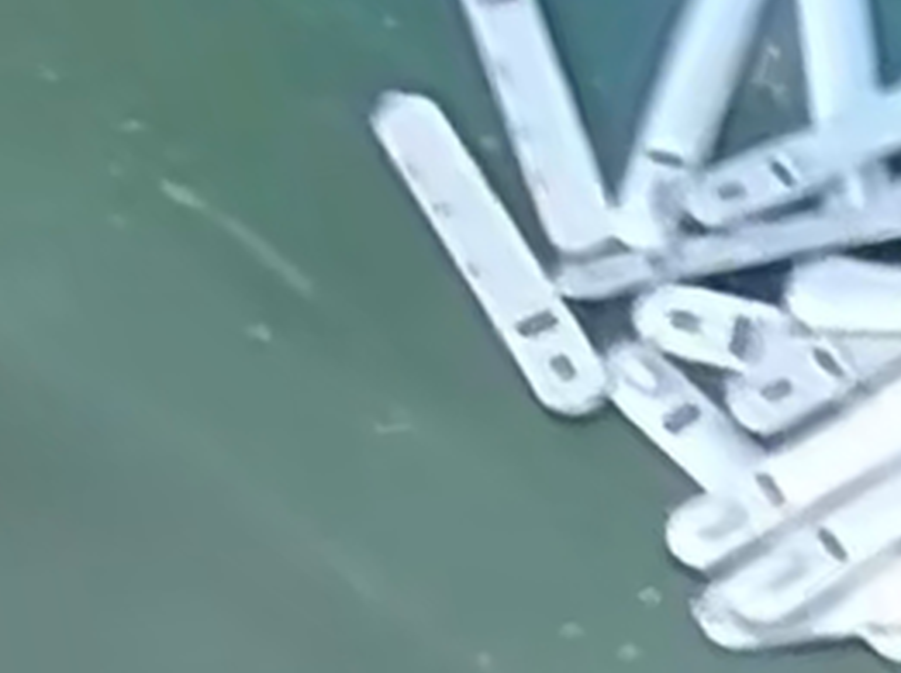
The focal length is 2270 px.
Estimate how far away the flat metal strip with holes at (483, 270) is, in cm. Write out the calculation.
Opposite edges: (391, 90), (593, 413)
Real size ≈ 8.4 cm
Size in pixels = √((593 − 391)² + (413 − 90)²) = 381 px
Depth = focal length × real size / size in pixels = 2270 × 8.4 / 381 = 50.0 cm
